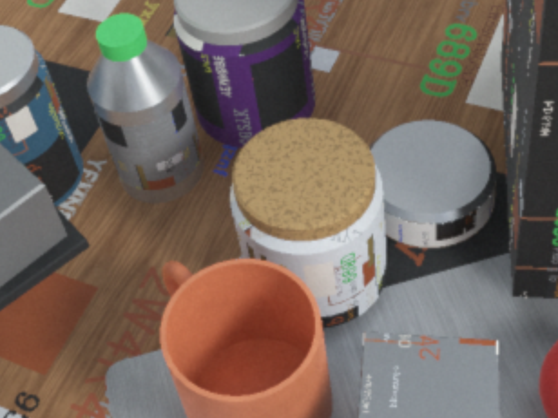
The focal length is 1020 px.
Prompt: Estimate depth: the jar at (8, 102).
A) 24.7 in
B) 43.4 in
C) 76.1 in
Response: A

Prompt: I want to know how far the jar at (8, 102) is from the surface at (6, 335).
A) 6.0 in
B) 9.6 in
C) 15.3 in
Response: A

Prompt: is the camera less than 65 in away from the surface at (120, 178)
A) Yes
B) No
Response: A

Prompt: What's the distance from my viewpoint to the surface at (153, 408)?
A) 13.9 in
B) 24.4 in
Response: B

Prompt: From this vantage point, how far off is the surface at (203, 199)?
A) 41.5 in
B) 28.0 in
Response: B

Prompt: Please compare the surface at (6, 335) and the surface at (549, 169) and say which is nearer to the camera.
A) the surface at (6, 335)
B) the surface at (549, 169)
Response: B

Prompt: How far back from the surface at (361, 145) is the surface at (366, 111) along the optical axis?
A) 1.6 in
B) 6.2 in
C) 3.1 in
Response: B

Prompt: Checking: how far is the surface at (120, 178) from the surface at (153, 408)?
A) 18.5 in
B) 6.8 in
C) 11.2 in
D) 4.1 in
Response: B

